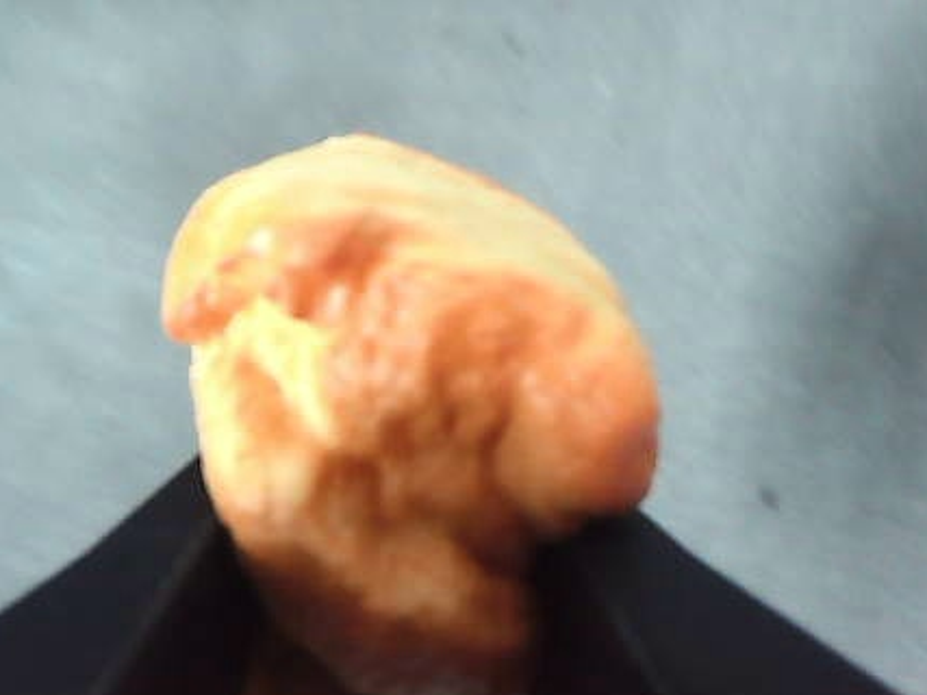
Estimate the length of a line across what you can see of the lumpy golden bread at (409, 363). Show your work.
True size ≈ 4.6 cm
Opposite edges: (268, 594), (514, 195)
Size in the image = sqrt((514 - 268)^2 + (594 - 195)^2) = 469 px
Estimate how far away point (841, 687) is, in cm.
6.7
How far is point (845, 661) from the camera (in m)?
0.070
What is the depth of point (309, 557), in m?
0.079
